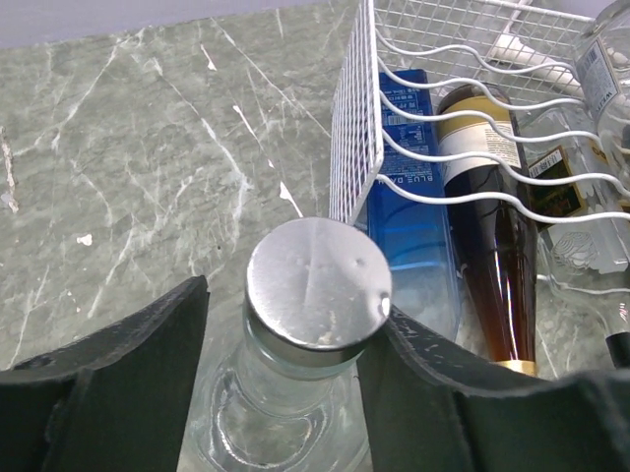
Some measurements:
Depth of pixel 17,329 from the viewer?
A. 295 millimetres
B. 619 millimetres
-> A
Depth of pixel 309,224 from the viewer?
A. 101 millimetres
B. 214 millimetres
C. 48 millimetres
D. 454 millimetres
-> A
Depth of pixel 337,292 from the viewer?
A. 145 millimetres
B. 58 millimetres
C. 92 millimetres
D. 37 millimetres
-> C
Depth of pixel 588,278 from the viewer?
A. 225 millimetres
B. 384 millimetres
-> B
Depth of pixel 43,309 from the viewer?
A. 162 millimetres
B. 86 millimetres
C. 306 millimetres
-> C
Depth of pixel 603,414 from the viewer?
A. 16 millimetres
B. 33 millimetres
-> B
